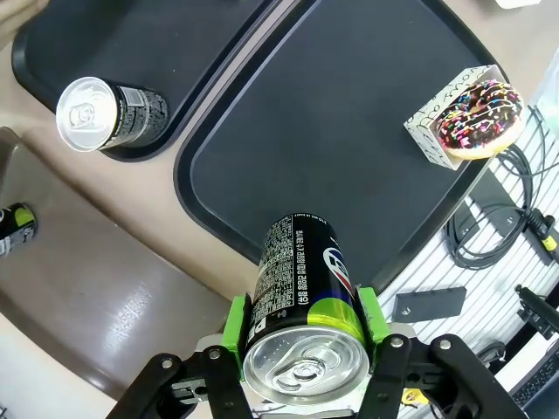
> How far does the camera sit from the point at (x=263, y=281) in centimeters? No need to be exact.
15 centimetres
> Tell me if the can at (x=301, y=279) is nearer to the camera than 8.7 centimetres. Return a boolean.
False
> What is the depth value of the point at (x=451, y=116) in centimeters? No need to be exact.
25 centimetres
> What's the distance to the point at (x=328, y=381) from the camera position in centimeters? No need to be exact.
12 centimetres
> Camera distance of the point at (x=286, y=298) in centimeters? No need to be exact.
13 centimetres
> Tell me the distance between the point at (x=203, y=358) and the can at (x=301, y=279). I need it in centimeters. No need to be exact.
6 centimetres
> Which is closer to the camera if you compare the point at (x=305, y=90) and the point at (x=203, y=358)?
The point at (x=203, y=358)
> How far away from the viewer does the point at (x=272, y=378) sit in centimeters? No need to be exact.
12 centimetres
